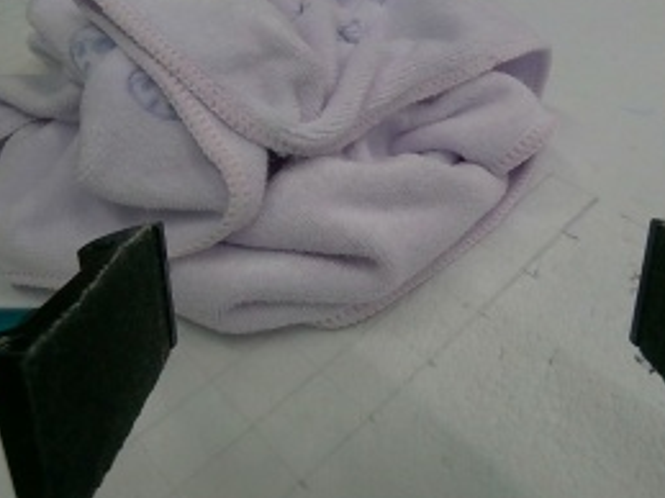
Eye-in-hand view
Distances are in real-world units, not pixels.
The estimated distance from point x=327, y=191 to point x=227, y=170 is 2.9 centimetres.
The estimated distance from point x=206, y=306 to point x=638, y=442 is 11.9 centimetres.
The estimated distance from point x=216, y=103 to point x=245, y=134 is 1.1 centimetres.
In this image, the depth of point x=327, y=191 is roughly 16.0 centimetres.
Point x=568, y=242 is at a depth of 18.6 centimetres.
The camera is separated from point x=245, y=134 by 15.5 centimetres.
